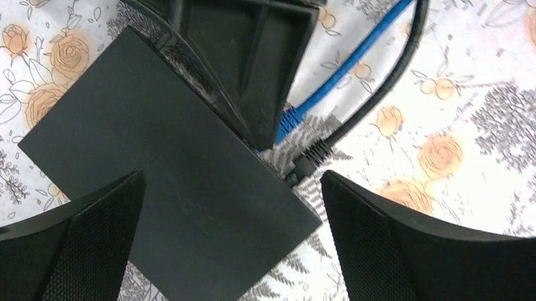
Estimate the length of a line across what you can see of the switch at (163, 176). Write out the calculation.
Physical span ≈ 15.7 cm
Edge pixels: (73, 84), (261, 277)
Span in the image = √((261 − 73)² + (277 − 84)²) = 269 px
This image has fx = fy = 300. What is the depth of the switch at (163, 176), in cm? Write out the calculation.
Distance from the camera = focal length × physical span ÷ span in the image = 300 × 15.7 ÷ 269 = 17.5 cm
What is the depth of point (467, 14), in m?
0.18
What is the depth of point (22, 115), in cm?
20.4
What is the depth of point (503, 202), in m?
0.19
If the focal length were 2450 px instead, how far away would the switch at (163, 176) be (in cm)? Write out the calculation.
Distance from the camera = focal length × physical span ÷ span in the image = 2450 × 15.7 ÷ 269 = 143.0 cm
